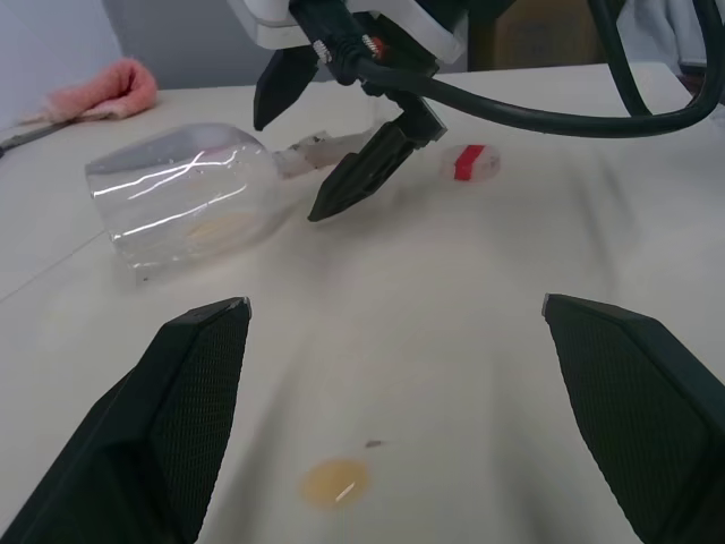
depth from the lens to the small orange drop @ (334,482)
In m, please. It's 0.140 m away.
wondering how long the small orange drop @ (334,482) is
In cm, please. I make the small orange drop @ (334,482) about 2.1 cm.
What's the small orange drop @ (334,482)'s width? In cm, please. 1.5 cm, roughly.
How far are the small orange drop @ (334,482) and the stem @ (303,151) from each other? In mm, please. I'd say 221 mm.
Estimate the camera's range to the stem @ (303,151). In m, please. That's 0.300 m.
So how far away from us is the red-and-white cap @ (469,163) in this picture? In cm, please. It's 29.8 cm away.
